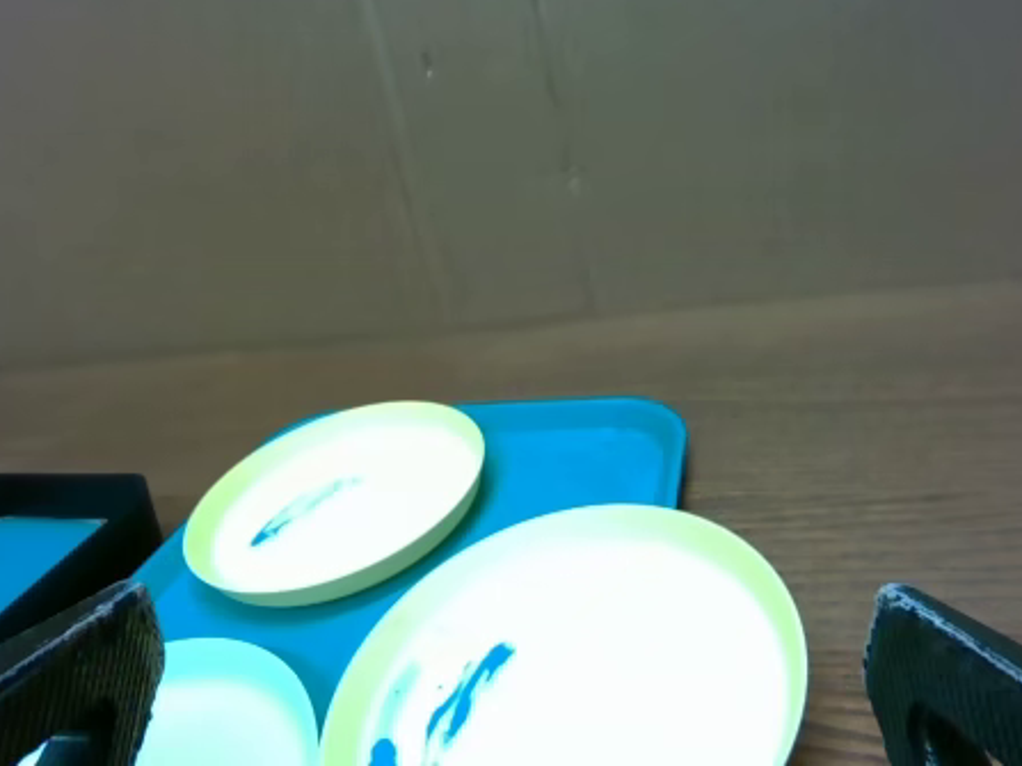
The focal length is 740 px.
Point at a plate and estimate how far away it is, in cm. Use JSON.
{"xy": [595, 643], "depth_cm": 30.5}
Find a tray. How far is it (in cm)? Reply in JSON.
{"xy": [591, 449], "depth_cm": 45.5}
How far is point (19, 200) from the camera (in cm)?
80.1
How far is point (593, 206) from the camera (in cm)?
60.8
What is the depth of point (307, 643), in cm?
35.9
